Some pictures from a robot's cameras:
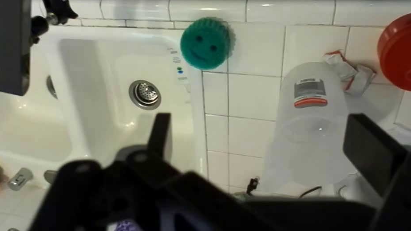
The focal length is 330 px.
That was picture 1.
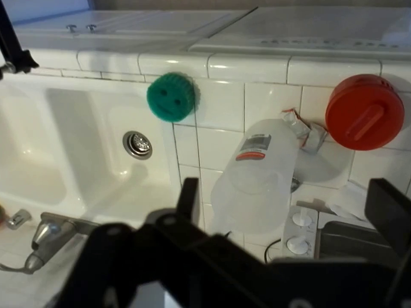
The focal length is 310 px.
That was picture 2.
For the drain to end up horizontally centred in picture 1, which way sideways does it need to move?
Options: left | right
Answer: right
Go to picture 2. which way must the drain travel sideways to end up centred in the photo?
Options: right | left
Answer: right
